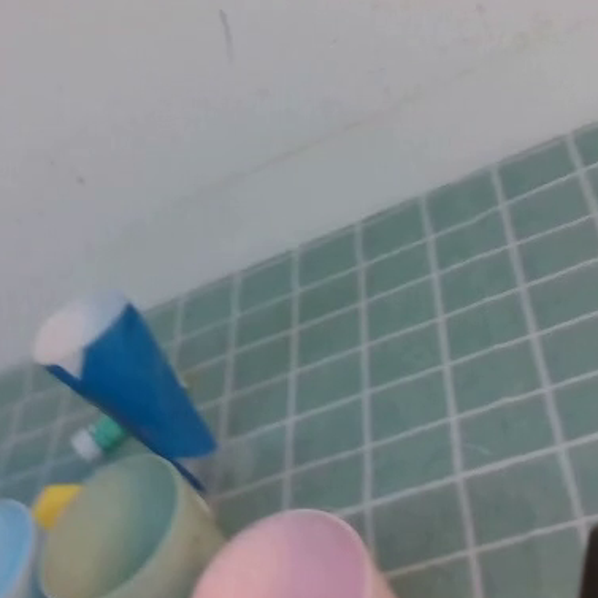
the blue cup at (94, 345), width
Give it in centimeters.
4 centimeters.
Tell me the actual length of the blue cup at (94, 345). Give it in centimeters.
11 centimeters.
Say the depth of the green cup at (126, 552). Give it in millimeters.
464 millimeters.
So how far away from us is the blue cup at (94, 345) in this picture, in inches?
18 inches.
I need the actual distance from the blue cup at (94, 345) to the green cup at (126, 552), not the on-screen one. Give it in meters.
0.10 meters.
